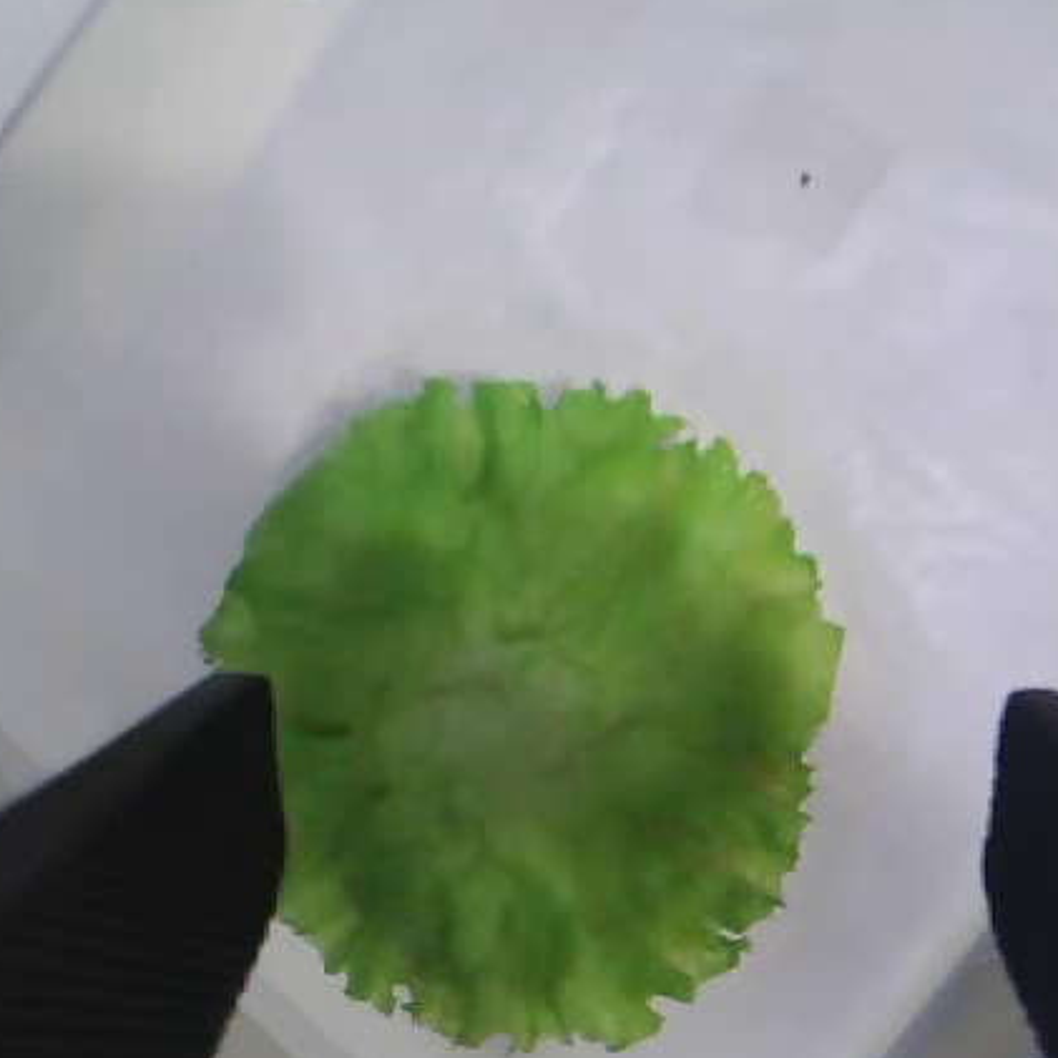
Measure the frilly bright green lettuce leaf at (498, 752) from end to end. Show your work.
Real size ≈ 11.5 cm
Endpoints: (439, 1029), (576, 390)
Size in the image = √((576 - 439)² + (1029 - 390)²) = 654 px
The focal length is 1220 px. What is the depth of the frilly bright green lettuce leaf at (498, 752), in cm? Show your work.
Distance = focal length × real size / size in the image = 1220 × 11.5 / 654 = 21.5 cm
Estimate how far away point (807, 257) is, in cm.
23.3
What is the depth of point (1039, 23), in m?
0.229
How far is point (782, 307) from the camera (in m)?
0.234
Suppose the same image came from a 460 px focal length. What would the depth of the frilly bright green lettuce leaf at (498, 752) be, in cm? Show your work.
Distance = focal length × real size / size in the image = 460 × 11.5 / 654 = 8.1 cm
